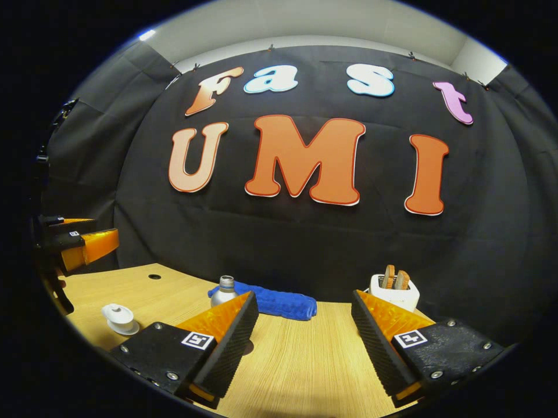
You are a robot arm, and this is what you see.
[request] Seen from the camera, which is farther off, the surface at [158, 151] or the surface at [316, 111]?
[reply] surface at [158, 151]
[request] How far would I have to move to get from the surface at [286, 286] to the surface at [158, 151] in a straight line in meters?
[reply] 0.790
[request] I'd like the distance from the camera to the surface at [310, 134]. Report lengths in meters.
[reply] 0.492
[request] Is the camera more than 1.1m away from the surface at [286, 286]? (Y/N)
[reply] N
